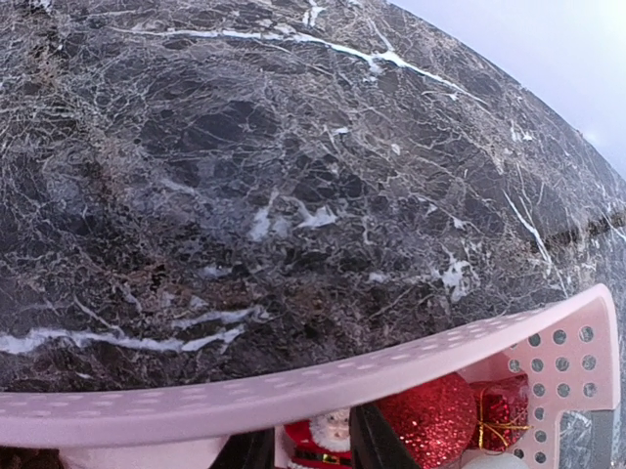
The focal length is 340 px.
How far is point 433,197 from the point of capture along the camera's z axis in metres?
0.194

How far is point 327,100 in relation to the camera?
0.607 feet

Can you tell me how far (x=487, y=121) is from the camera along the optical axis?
0.244 m

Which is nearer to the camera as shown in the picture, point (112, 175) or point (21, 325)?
point (21, 325)

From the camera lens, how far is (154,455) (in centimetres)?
10.5

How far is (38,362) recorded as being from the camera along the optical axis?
0.101 meters

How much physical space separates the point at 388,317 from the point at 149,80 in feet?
0.570

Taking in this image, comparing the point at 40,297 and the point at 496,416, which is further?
the point at 496,416

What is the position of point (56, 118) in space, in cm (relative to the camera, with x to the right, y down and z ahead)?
(-12.3, -5.8, 12.7)

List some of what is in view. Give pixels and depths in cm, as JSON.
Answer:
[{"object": "pink perforated plastic basket", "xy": [293, 396], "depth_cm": 5.7}, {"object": "red glitter ball", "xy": [430, 420], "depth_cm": 10.6}, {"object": "dark brown marble-patterned table", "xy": [293, 195], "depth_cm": 16.1}]

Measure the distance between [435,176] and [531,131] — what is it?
17.9cm

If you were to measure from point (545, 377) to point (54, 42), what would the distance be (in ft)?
1.100

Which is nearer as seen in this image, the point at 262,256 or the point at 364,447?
the point at 364,447

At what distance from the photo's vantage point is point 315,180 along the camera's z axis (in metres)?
0.167

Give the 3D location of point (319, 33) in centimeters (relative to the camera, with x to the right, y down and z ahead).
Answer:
(1.0, -13.8, 20.1)

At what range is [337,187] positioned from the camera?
0.171 meters

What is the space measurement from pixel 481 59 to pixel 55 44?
36.4cm

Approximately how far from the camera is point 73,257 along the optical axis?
118 mm
